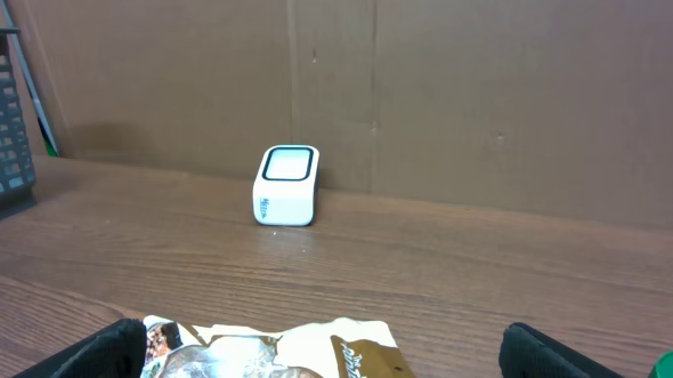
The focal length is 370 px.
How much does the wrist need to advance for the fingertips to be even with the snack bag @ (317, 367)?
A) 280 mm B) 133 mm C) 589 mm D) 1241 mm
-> B) 133 mm
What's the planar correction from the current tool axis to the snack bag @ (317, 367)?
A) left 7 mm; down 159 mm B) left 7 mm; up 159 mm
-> A) left 7 mm; down 159 mm
